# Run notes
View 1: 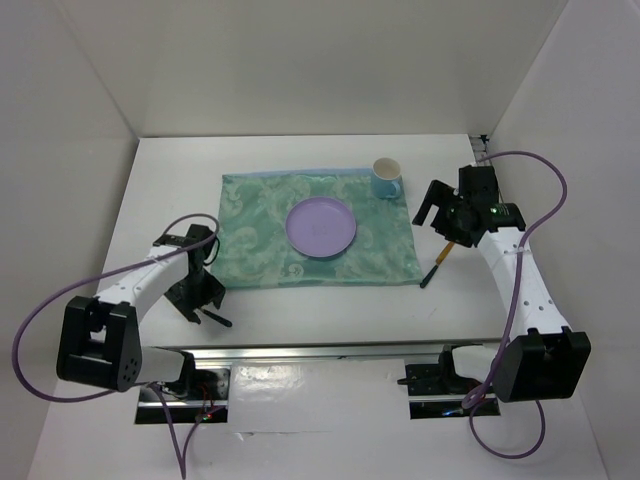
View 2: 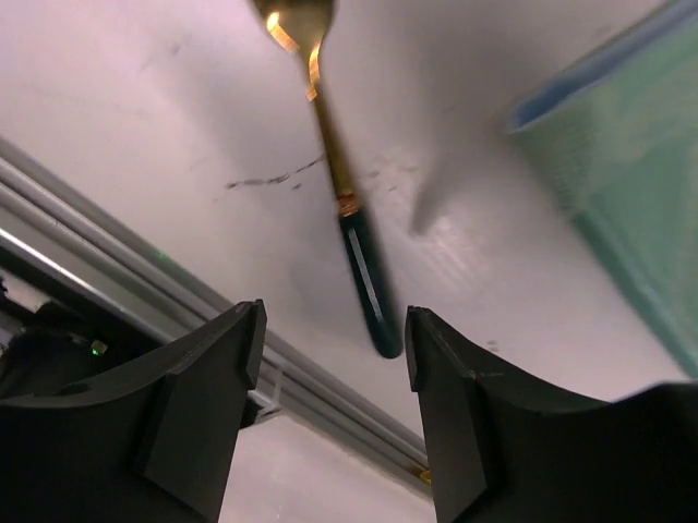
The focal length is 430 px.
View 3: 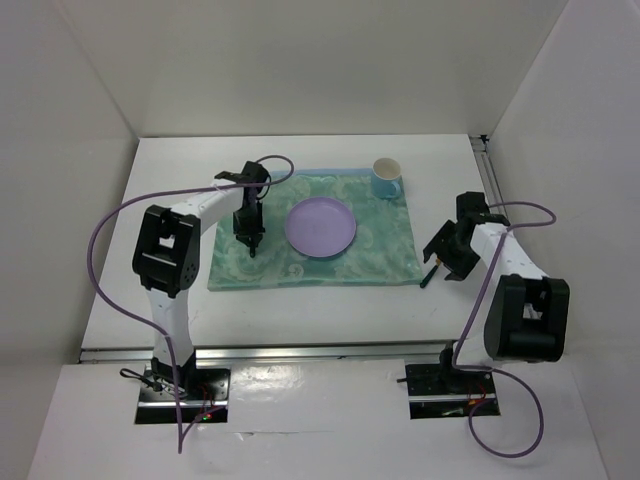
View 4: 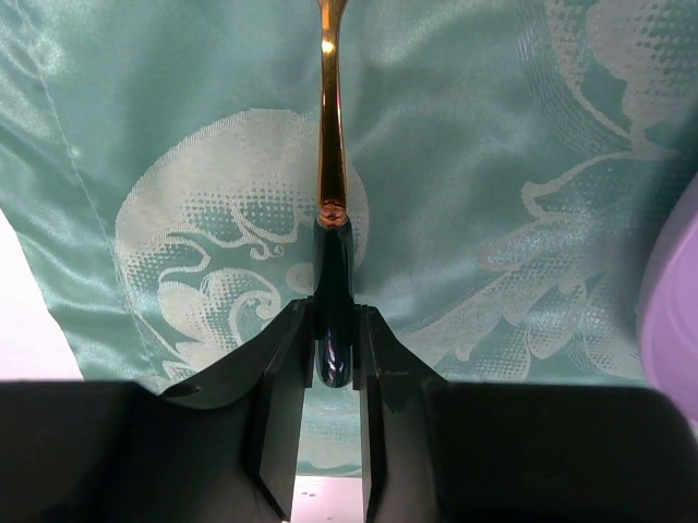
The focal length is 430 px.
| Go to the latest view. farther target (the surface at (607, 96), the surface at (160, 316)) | surface at (160, 316) |
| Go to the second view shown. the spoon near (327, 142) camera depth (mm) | 139 |
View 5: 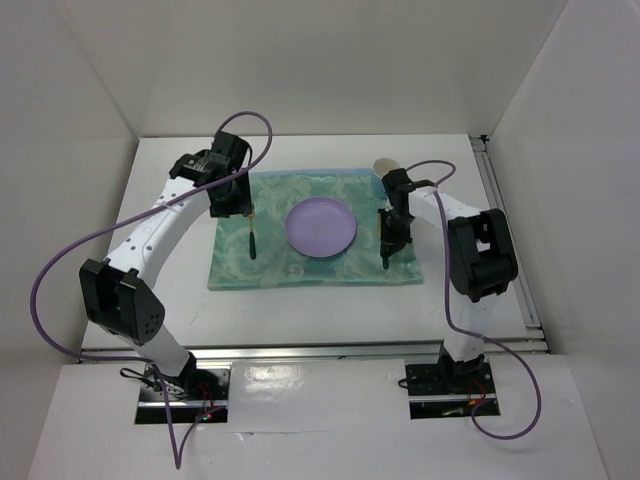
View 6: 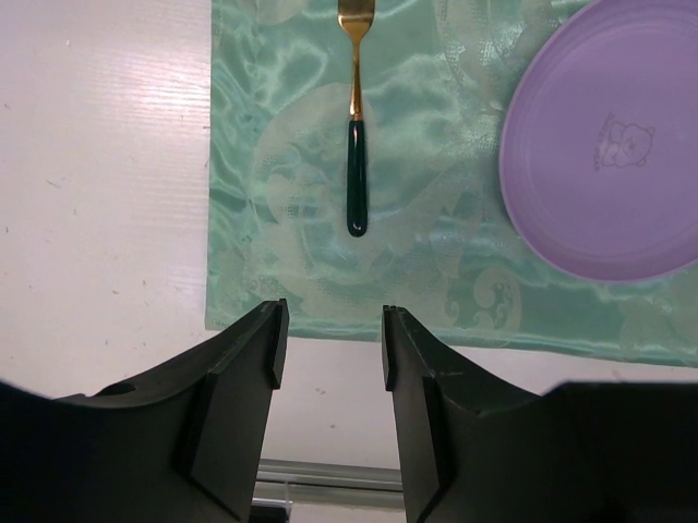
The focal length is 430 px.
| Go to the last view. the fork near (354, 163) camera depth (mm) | 303 |
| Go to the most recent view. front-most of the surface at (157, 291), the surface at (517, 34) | surface at (517, 34) |
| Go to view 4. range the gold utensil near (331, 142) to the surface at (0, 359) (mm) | 191 |
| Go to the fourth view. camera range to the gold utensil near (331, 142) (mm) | 115 |
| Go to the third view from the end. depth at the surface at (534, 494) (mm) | 29 |
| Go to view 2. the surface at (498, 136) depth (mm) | 130 |
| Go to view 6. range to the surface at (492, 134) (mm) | 300 |
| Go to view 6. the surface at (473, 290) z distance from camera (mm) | 338 |
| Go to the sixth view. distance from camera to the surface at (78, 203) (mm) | 317 |
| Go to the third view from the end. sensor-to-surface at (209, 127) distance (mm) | 120 |
